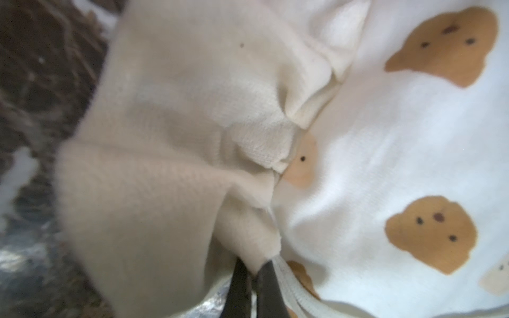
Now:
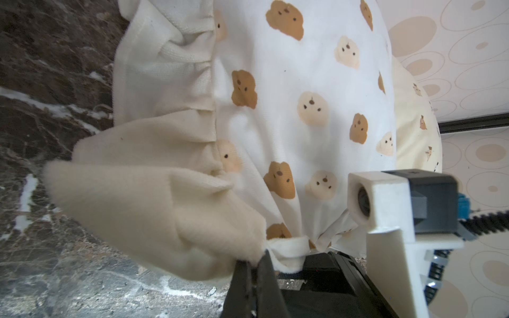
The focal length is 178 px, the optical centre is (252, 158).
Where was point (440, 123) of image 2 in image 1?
out of view
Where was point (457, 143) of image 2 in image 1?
out of view
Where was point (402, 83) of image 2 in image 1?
out of view
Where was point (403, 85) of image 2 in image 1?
out of view
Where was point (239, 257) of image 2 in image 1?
moved
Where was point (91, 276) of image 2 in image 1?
out of view
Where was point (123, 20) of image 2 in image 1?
out of view
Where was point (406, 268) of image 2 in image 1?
out of view
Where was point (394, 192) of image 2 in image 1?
out of view
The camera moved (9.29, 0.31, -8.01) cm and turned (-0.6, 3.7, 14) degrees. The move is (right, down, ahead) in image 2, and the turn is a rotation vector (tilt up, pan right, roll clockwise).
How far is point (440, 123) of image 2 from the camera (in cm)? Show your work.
In image 1: out of view, so can't triangulate
Depth by eye ≈ 67.5 cm
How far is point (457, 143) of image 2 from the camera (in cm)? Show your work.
In image 1: out of view, so can't triangulate
Depth by eye ≈ 64.1 cm
